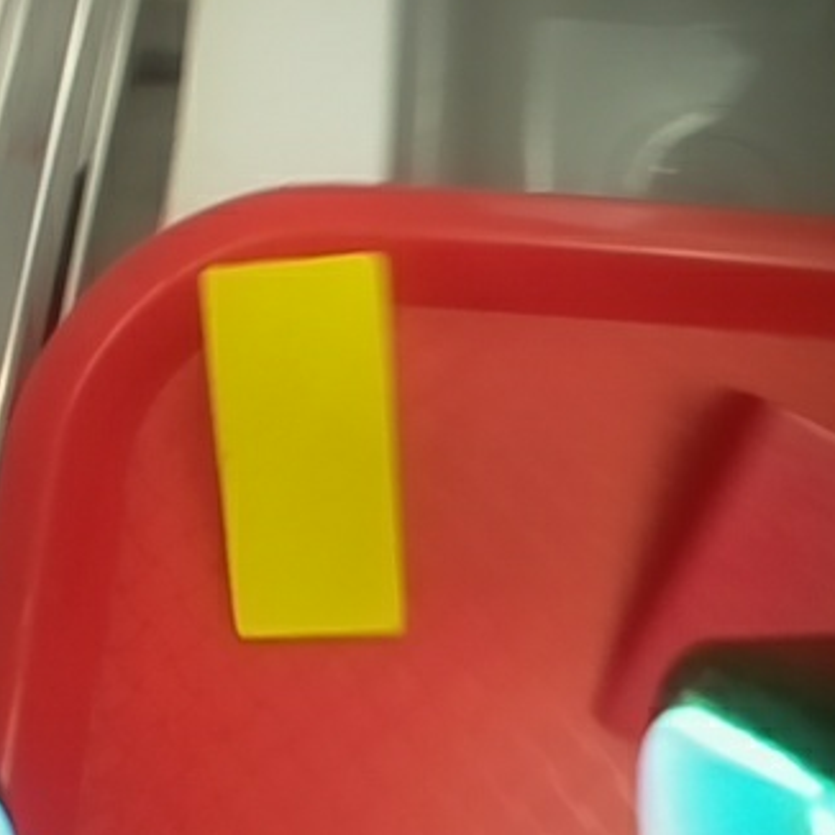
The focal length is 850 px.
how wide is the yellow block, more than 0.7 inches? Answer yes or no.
yes

